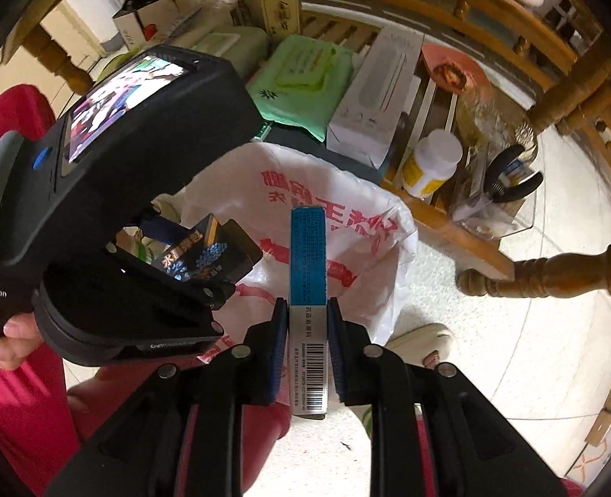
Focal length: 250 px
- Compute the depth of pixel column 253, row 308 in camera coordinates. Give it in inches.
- 14.3 in.
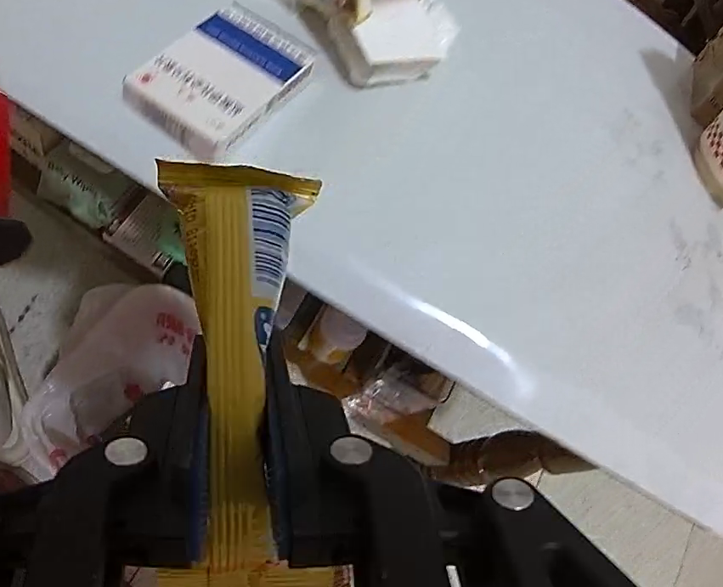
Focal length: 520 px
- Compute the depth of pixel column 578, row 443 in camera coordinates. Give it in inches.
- 9.5 in.
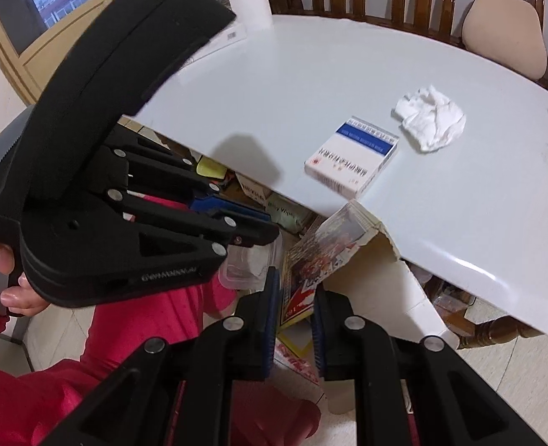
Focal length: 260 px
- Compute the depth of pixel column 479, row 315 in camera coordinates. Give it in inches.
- 19.1 in.
